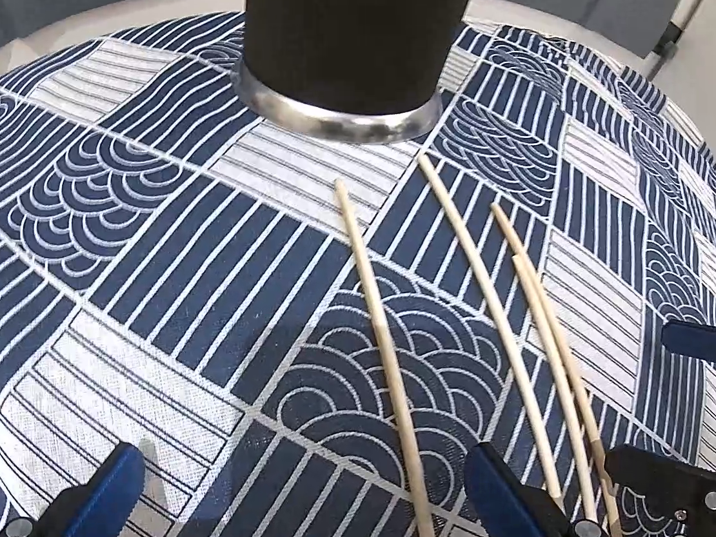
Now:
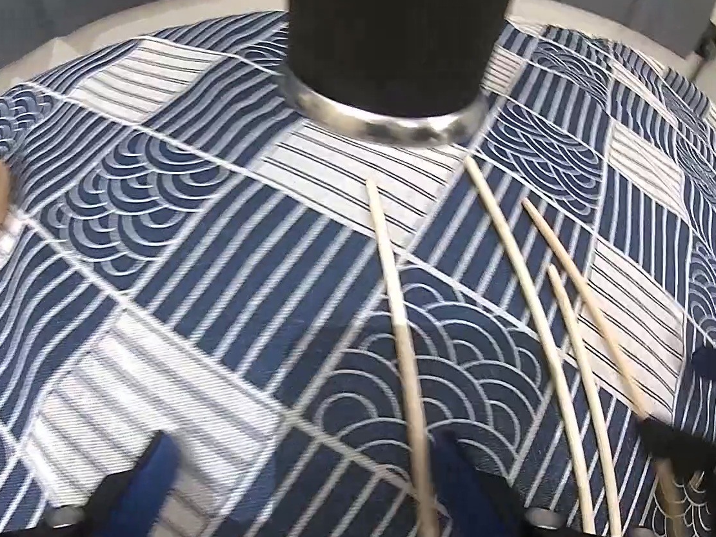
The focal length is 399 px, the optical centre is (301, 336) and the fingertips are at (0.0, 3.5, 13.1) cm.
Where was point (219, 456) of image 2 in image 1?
[181, 454]
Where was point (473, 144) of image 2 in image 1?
[426, 141]
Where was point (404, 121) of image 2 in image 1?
[358, 119]
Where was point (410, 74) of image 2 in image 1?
[367, 73]
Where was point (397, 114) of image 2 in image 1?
[352, 112]
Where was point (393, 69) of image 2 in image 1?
[350, 68]
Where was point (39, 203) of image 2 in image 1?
out of view
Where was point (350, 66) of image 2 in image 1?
[307, 65]
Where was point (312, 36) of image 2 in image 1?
[269, 35]
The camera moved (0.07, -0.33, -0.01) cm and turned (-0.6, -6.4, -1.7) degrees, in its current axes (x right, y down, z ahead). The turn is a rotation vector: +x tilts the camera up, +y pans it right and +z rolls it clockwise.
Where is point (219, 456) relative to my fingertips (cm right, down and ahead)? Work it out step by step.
Same point in image 1: (181, 454)
Lens distortion: too large to triangulate
Depth ~ 12.0 cm
Right of the camera ~ -2.6 cm
Down from the camera ~ 3.8 cm
Offset = (right, down, depth) - fingertips = (-2.6, 3.8, 12.0) - (0.0, 3.5, 13.1) = (-2.6, 0.3, -1.1) cm
Between the fingers? maybe
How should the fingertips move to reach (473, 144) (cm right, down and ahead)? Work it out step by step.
Same point in image 1: (426, 141)
Lens distortion: too large to triangulate
Depth ~ 16.9 cm
Right of the camera ~ 8.6 cm
Down from the camera ~ -9.6 cm
Offset = (right, down, depth) - fingertips = (8.6, -9.6, 16.9) - (0.0, 3.5, 13.1) = (8.6, -13.1, 3.8) cm
Between the fingers? no
